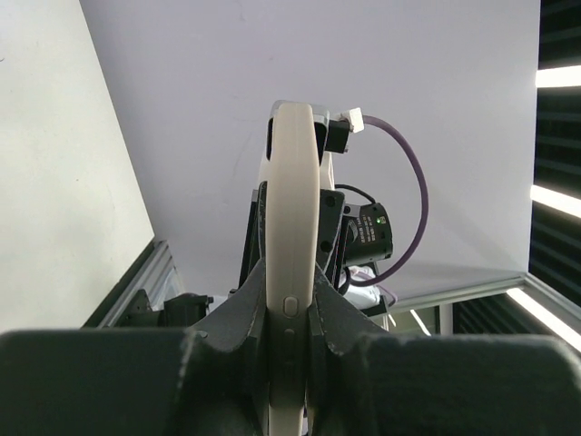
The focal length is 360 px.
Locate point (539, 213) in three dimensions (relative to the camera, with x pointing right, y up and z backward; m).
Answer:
(1.811, 0.072, -2.583)

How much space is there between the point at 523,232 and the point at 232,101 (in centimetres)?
81.1

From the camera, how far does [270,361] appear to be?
0.10 metres

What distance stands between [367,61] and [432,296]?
24.58 inches

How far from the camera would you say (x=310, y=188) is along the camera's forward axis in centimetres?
8.7

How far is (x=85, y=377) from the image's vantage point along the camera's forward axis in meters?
0.03

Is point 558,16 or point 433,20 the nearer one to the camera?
point 433,20

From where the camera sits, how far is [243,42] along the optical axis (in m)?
0.74

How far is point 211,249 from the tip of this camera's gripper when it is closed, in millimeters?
774

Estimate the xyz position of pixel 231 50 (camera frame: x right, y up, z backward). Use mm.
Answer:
(-129, 363, -743)

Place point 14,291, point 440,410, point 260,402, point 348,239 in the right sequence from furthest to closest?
point 14,291, point 348,239, point 260,402, point 440,410

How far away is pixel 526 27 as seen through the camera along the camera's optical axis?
76.3 centimetres

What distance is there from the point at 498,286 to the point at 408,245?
29.5cm

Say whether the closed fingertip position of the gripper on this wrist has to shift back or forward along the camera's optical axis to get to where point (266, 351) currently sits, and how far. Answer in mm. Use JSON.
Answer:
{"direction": "back", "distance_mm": 52}

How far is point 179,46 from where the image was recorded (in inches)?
28.90

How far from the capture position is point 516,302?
303.5cm

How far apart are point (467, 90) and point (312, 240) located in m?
0.87

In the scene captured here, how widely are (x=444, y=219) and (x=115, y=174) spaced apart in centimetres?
76.3

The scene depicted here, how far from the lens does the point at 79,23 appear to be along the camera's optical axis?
63.6cm

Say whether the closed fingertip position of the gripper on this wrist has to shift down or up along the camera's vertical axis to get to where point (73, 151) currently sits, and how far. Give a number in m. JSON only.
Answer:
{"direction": "up", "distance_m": 0.129}

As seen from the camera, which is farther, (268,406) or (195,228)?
(195,228)

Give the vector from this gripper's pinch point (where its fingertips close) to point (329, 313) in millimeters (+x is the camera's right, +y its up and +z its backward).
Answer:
(11, -5, 62)

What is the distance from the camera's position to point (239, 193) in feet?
2.79

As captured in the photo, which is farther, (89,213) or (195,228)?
(195,228)

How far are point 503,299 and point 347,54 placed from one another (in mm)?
3213

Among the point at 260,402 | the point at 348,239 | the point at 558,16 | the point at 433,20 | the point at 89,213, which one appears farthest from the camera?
the point at 558,16

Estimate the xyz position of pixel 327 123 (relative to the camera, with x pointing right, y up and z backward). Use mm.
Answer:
(24, 70, -249)
